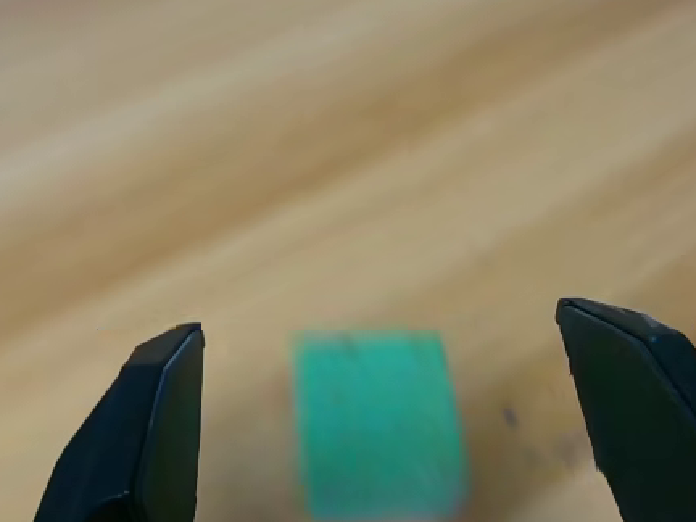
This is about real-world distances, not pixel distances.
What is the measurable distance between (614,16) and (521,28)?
4.4 centimetres

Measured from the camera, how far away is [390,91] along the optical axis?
28.7cm

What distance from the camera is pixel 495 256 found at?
0.232 m

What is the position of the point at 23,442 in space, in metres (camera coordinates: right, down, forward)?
(-0.100, 0.056, 0.185)

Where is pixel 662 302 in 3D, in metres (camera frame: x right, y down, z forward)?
(0.107, 0.014, 0.221)

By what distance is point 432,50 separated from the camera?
304 millimetres

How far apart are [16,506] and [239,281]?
10.0 cm

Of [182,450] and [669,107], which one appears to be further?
[669,107]

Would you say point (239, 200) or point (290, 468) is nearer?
point (290, 468)

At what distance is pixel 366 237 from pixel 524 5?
163 mm

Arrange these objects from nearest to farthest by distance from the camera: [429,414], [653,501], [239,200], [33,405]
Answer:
[653,501] → [429,414] → [33,405] → [239,200]

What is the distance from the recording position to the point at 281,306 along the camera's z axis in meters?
0.218

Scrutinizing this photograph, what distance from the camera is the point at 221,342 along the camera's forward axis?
209 millimetres

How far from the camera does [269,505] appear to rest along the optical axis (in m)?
0.176

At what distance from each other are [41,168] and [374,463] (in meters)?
0.191

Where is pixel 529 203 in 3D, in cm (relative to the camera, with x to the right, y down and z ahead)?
(6.9, -2.1, 24.7)

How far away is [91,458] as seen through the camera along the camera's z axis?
3.11 inches

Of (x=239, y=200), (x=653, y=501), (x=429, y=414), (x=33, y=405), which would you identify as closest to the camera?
(x=653, y=501)

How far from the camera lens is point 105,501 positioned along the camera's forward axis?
0.072m

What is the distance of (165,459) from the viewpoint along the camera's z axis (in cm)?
8.7

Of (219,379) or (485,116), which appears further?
(485,116)

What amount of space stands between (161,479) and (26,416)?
0.132 meters

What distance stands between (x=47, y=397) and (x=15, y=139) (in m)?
0.131
